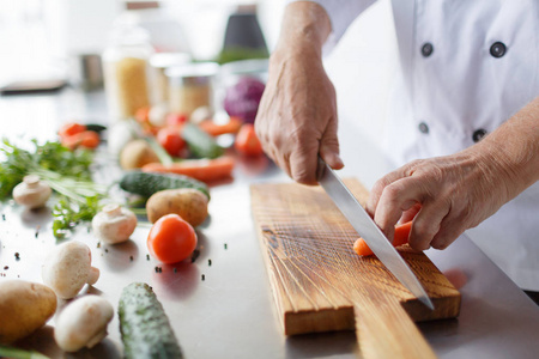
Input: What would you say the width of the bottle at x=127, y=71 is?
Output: Looks like 4.0 inches.
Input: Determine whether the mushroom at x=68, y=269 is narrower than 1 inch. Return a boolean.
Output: False
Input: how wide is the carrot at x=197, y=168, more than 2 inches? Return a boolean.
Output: False
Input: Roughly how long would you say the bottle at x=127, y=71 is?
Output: 8.4 inches end to end.
